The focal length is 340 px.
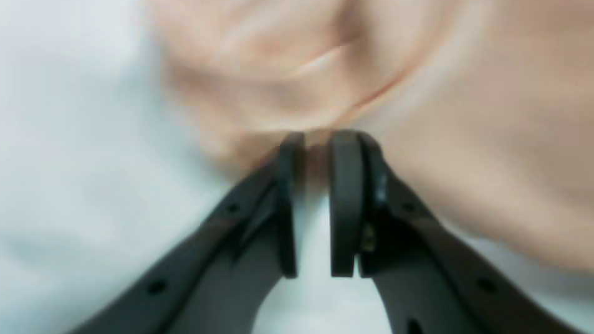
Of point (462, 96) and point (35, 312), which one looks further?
point (35, 312)

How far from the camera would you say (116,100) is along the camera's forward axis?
0.527ft

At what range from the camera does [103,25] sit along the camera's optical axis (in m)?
0.157

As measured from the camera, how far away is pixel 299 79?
4.90 inches

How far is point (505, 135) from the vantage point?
11.9 centimetres

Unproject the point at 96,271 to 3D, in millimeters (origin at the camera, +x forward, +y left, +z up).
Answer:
(181, 102, -54)

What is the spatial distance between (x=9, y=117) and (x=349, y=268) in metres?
0.187

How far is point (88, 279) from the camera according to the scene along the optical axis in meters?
0.184

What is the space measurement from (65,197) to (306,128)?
13.4 cm

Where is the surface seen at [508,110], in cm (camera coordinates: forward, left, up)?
(11.8, -7.7, 2.1)

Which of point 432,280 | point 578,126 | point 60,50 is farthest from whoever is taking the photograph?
point 60,50

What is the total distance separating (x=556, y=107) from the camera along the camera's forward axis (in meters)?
0.115

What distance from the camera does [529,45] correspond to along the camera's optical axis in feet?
0.376

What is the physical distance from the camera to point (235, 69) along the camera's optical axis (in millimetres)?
129

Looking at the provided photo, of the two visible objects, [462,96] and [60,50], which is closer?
[462,96]

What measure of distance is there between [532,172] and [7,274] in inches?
10.64

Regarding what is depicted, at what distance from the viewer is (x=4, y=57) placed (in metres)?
0.174

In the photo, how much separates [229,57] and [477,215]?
0.112m

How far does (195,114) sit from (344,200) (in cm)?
8.4

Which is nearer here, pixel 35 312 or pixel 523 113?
pixel 523 113

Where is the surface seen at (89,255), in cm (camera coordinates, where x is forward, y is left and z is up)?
(18.1, 10.5, -4.5)

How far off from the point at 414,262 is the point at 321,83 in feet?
0.246

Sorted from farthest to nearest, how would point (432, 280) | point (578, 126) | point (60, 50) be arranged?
point (60, 50) → point (578, 126) → point (432, 280)
